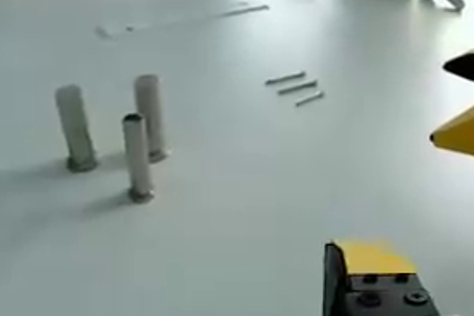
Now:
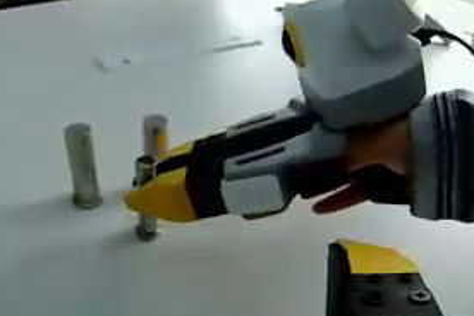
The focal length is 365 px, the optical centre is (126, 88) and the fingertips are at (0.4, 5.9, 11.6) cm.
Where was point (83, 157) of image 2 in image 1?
[76, 121]
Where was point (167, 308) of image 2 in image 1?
[159, 269]
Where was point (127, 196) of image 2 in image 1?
[121, 157]
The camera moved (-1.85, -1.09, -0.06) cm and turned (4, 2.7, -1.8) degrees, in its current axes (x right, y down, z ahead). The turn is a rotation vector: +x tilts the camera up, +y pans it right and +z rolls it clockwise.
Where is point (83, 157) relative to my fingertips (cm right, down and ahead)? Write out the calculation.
Match in image 1: (76, 121)
Lens distortion: small
Without the rotation = (76, 121) rotated by (-4, -2.7, 1.8) degrees = (56, 145)
Parallax in x = 56 - 83 = -27 px
Pixels from centre = 56 - 126 = -70 px
Depth = (focal length * move right - pixels from centre * move ahead) / parallax = (365 * (-1.85) - (-70) * (-0.06)) / (-27) = (-675.25 - 4.2) / (-27) = -679.45 / (-27) = 25.2 cm
Right of the camera = (x - centre x) * depth / focal length = (83 - 126) * 25.2 / 365 = -3.0 cm
Down from the camera = (y - centre y) * depth / focal length = (157 - 88) * 25.2 / 365 = 4.8 cm
From the fingertips = (right, down, depth) - fingertips = (-3.0, 4.8, 25.2) - (0.4, 5.9, 11.6) = (-3.4, -1.1, 13.6) cm
If I closed now, would that point be between the fingertips? no
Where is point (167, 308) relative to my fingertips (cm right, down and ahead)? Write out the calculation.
Match in image 1: (159, 269)
Lens distortion: too large to triangulate
Estimated depth ~ 18.3 cm
Right of the camera ~ 2.4 cm
Down from the camera ~ 12.7 cm
From the fingertips = (right, down, depth) - fingertips = (2.4, 12.7, 18.3) - (0.4, 5.9, 11.6) = (2.0, 6.8, 6.7) cm
If I closed now, would that point be between the fingertips? no
